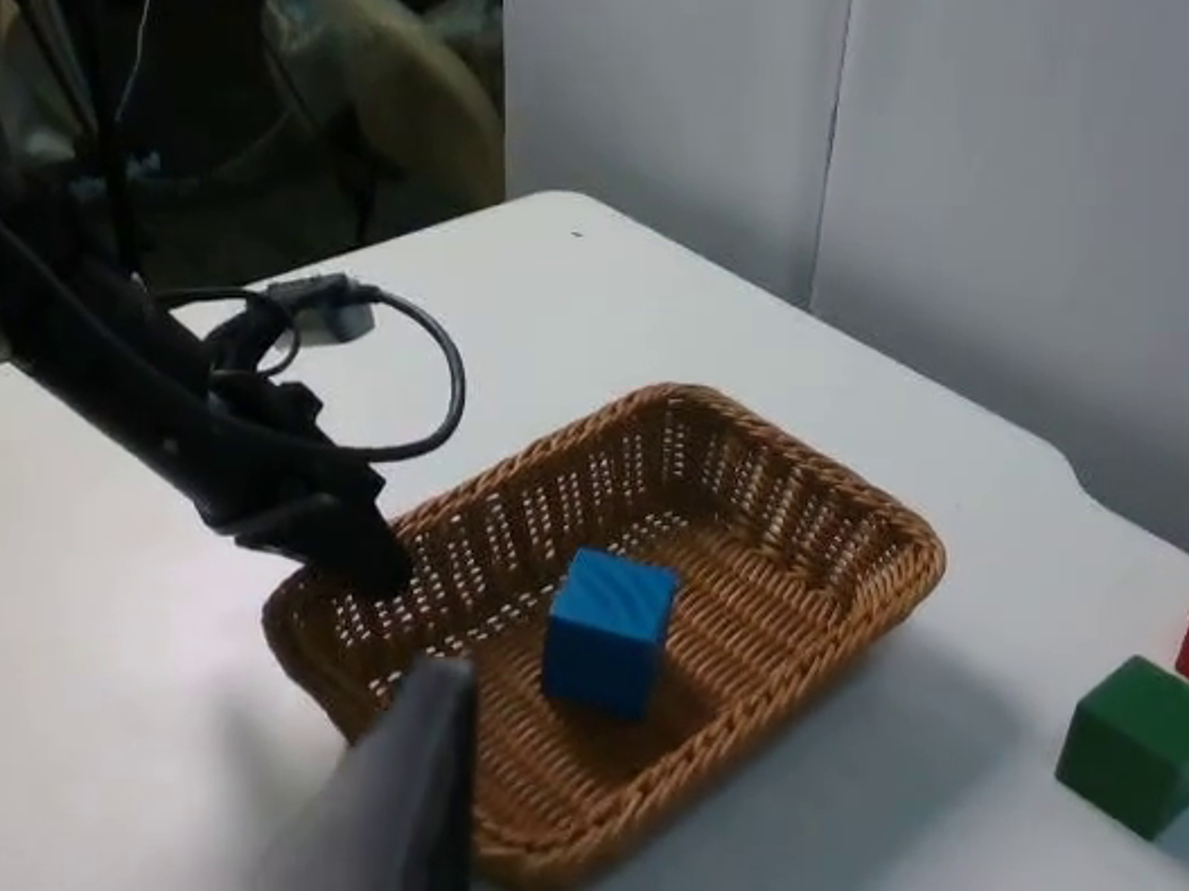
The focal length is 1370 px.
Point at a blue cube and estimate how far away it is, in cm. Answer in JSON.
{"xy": [608, 630], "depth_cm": 61.9}
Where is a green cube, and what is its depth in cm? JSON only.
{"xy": [1138, 740], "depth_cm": 59.5}
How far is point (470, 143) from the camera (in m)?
2.030
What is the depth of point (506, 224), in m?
1.105
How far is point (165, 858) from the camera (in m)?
0.588
